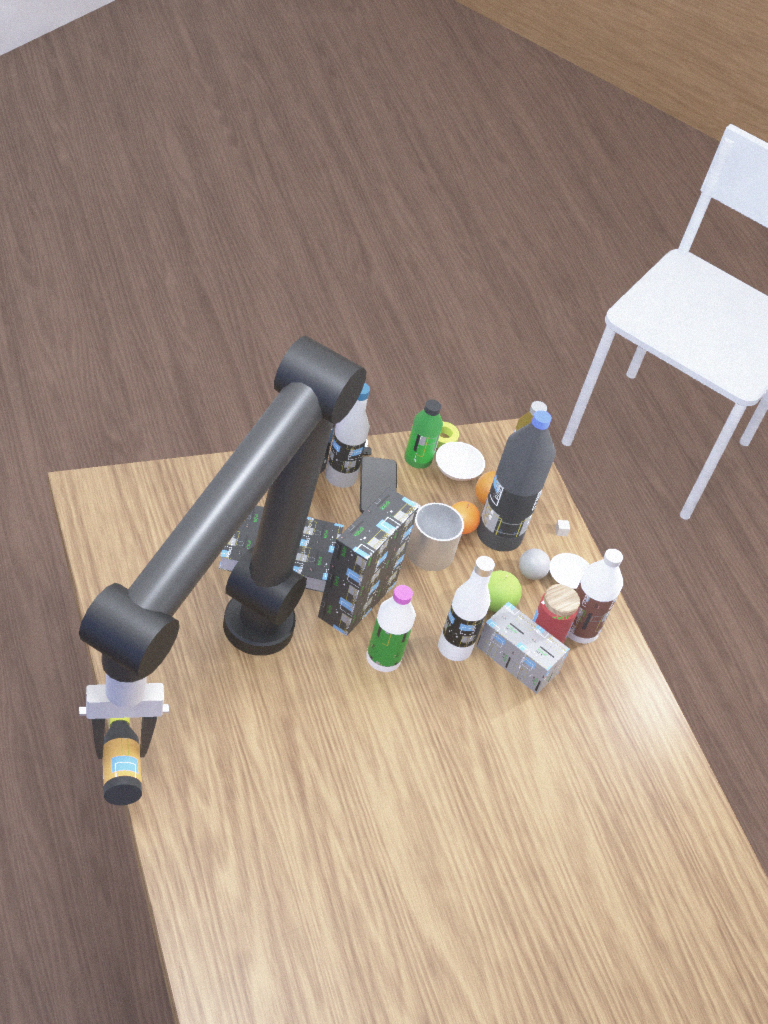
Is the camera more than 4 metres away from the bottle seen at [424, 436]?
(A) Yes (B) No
(B) No

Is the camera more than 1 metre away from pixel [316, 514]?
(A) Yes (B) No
(A) Yes

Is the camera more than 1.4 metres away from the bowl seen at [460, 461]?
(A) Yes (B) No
(A) Yes

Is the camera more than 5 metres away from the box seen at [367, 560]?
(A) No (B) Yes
(A) No

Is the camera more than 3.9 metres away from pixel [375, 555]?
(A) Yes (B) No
(B) No

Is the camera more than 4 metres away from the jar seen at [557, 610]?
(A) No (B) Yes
(A) No

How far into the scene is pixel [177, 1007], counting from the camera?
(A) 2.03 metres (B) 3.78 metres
(A) 2.03 metres

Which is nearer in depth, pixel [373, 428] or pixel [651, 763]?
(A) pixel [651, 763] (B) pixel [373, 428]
(A) pixel [651, 763]

